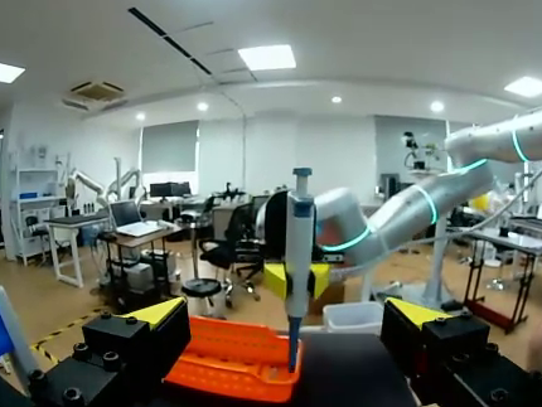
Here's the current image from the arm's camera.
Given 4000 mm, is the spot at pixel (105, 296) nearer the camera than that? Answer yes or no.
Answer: Yes.
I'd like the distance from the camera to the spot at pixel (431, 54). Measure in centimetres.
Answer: 225.8 cm.
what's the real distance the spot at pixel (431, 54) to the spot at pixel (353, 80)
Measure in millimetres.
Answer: 1243 mm.
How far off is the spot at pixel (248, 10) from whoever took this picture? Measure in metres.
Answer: 1.857 m.
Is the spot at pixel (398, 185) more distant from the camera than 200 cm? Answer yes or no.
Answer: Yes.
